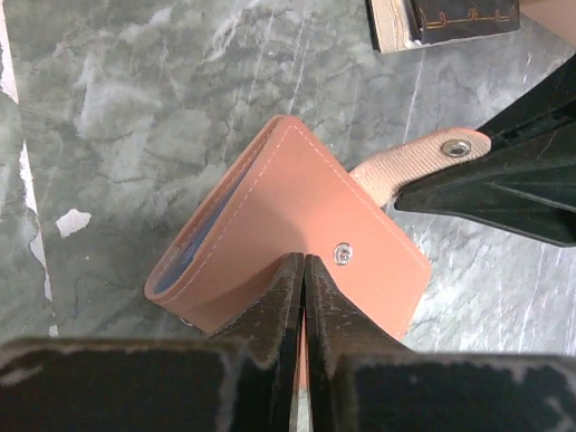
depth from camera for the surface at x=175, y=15 0.135 m
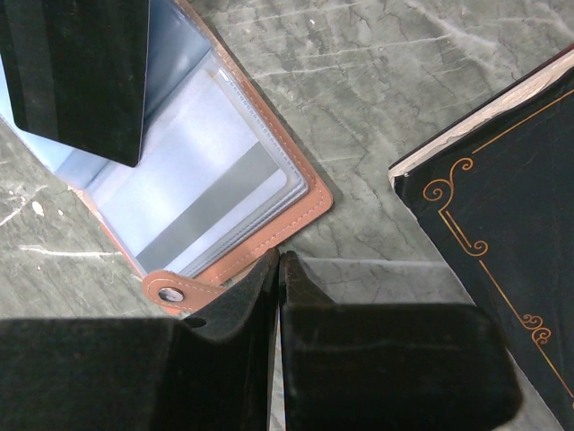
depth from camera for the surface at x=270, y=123 0.134 m
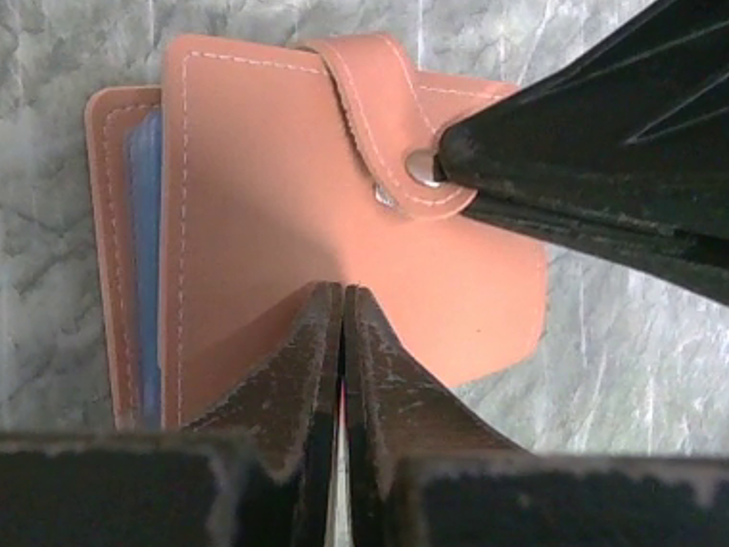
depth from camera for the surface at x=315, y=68 0.140 m
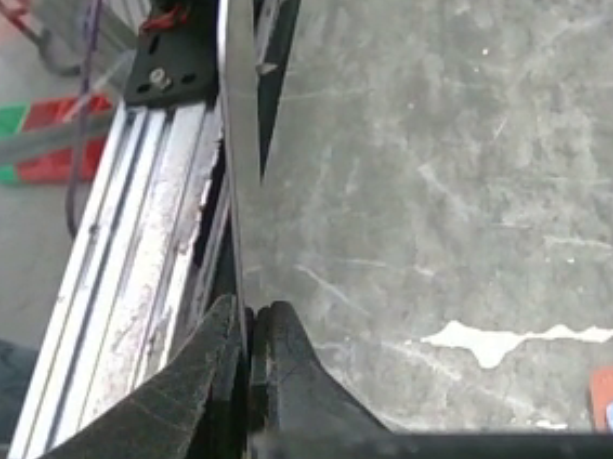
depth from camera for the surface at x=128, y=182 0.501 m
